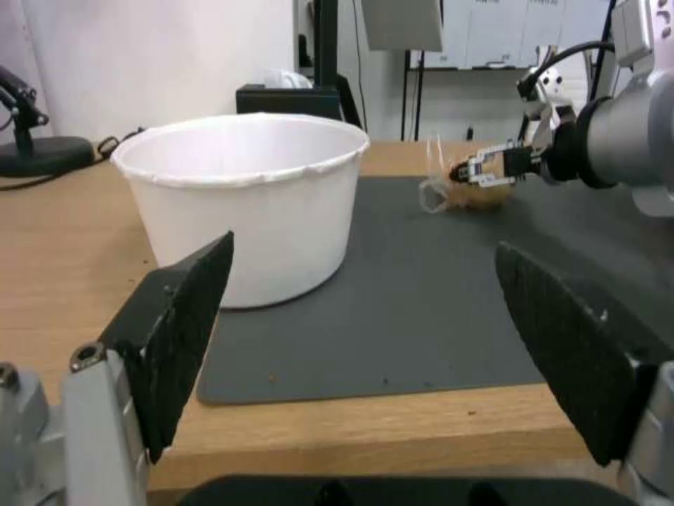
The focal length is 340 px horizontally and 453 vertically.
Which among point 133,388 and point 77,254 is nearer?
point 133,388

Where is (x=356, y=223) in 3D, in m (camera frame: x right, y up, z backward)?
(0.023, 0.028, -0.424)

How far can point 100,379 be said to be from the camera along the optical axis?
0.068 m

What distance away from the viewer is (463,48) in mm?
2741

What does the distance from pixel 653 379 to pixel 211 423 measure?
0.204 m

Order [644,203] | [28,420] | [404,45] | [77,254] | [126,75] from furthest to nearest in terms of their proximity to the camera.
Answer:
[404,45]
[126,75]
[77,254]
[644,203]
[28,420]

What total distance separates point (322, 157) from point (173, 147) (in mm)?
163

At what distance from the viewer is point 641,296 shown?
0.313 metres

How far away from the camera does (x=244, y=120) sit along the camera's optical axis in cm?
42.0

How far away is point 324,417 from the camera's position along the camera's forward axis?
209 millimetres

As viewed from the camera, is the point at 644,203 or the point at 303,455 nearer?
the point at 303,455

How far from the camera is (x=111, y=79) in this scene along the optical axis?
731 mm

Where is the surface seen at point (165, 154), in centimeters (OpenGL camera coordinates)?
(-18.1, 7.8, -35.7)

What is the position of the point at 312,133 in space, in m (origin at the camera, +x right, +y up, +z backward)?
(-0.030, 0.107, -0.408)

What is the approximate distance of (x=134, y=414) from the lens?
0.247ft

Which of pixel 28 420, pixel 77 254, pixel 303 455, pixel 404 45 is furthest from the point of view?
pixel 404 45

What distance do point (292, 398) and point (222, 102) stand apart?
26.61 inches

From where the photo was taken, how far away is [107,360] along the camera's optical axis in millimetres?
73

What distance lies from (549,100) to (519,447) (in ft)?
1.023

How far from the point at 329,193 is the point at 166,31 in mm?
649

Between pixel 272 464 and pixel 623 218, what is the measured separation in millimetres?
512

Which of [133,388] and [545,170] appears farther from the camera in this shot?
[545,170]

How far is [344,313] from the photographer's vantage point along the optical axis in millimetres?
284
